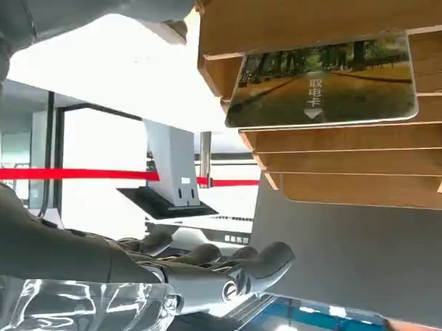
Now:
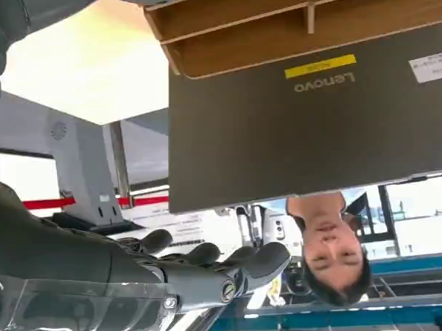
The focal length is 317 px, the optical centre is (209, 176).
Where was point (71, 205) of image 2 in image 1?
[155, 182]
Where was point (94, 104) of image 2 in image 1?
[190, 120]
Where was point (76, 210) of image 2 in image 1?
[159, 187]
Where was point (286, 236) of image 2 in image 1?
hidden
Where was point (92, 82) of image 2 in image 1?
[191, 108]
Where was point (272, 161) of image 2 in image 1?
[360, 266]
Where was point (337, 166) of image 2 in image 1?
[438, 299]
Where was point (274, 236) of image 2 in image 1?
hidden
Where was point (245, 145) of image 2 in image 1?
[334, 237]
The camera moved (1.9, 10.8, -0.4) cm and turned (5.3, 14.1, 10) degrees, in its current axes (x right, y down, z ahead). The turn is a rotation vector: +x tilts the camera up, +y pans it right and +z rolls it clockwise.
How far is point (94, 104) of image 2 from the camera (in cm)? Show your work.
Same point in image 1: (190, 120)
Lens distortion: small
Corrected for the turn = (190, 120) rotated by (-5.3, -14.1, -10) degrees = (102, 159)
Parallax in y = 159 - 104 = 55 px
Pixels from centre = 159 - 176 = -17 px
Depth = (focal length * move down - pixels from centre * move ahead) / parallax = (317 * 10.8 - (-17) * (-0.4)) / 55 = (3423.6 - 6.8) / 55 = 3416.8 / 55 = 62.1 cm
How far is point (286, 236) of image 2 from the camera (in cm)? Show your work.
Same point in image 1: hidden, so can't triangulate
Estimated depth ≈ 211.7 cm
